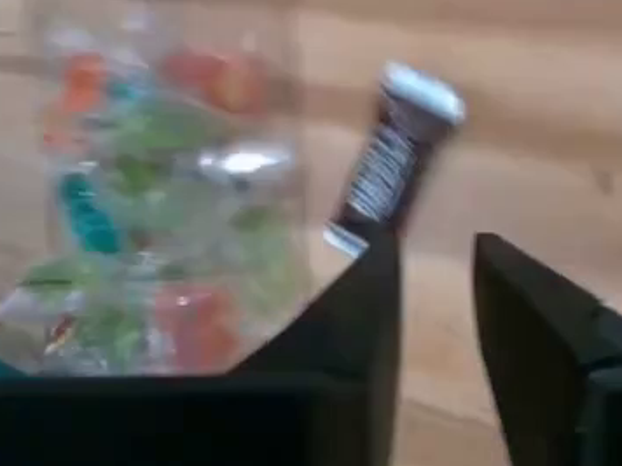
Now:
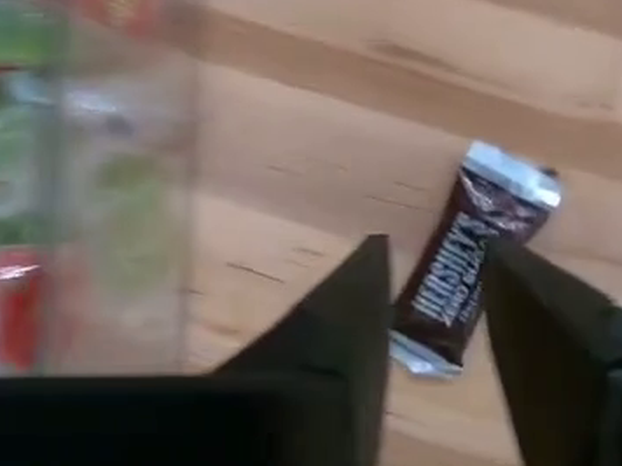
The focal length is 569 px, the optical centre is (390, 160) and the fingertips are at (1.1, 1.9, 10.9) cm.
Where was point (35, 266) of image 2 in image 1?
[197, 296]
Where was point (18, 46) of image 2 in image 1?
[170, 135]
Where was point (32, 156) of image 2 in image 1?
[190, 214]
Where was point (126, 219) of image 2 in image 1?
[257, 254]
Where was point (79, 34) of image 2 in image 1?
[207, 119]
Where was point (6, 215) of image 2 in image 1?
[176, 259]
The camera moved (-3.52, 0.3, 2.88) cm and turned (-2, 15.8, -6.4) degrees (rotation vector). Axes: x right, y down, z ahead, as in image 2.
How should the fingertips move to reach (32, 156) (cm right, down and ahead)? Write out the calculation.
In image 1: (190, 214)
Lens distortion: small
With the camera's turn undone = (190, 214) rotated by (2, -15.8, 6.4) degrees = (-15, 165)
Disparity in x = -15 - 32 = -47 px
Pixels from centre = -15 - 390 = -405 px
Depth = (focal length × move right - pixels from centre × move ahead) / disparity = (569 × (-3.52) - (-405) × 2.88) / (-47) = (-2002.88 - (-1166.4)) / (-47) = -836.48 / (-47) = 17.8 cm
Right of the camera ≈ -11.4 cm
Down from the camera ≈ -0.1 cm
From the fingertips = (right, down, depth) - fingertips = (-11.4, -0.1, 17.8) - (1.1, 1.9, 10.9) = (-12.5, -2.0, 6.9) cm
Would the fingertips close on that exact spot? no
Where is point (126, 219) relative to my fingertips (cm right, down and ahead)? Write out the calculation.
In image 1: (257, 254)
Lens distortion: small
With the camera's turn undone = (257, 254) rotated by (2, -15.8, 6.4) degrees = (67, 217)
Disparity in x = 67 - 126 = -59 px
Pixels from centre = 67 - 390 = -323 px
Depth = (focal length × move right - pixels from centre × move ahead) / disparity = (569 × (-3.52) - (-323) × 2.88) / (-59) = (-2002.88 - (-930.24)) / (-59) = -1072.64 / (-59) = 18.2 cm
Right of the camera = (x - centre x) × depth / focal length = (126 - 390) × 18.2 / 569 = -8.4 cm
Down from the camera = (y - centre y) × depth / focal length = (219 - 160) × 18.2 / 569 = 1.9 cm
From the fingertips = (right, down, depth) - fingertips = (-8.4, 1.9, 18.2) - (1.1, 1.9, 10.9) = (-9.5, 0.0, 7.3) cm
Would the fingertips close on that exact spot? no
